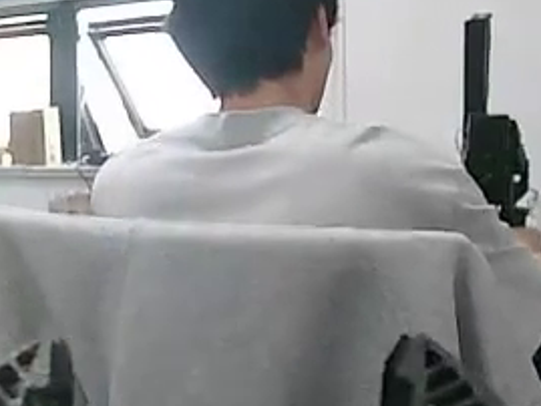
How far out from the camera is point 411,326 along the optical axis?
0.577 meters

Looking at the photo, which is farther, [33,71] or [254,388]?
[33,71]

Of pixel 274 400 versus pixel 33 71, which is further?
pixel 33 71

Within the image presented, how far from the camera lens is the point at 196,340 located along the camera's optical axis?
1.934ft

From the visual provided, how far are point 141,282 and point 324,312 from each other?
0.123 meters

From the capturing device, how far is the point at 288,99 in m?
0.850

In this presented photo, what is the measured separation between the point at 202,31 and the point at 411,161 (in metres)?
0.248

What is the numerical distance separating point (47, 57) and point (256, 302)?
1989mm

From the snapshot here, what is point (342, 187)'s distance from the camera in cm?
70.7

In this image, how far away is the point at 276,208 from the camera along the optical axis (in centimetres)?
71.4

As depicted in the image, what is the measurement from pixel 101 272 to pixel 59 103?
1878mm

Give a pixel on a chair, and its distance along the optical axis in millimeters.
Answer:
(218,372), 585 millimeters

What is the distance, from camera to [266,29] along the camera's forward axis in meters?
0.827

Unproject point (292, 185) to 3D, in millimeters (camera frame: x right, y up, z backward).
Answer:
(17, 13, -719)

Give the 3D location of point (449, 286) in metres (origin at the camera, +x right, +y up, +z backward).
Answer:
(0.109, -0.052, -0.585)

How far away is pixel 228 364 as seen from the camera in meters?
0.584

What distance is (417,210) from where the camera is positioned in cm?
69.7
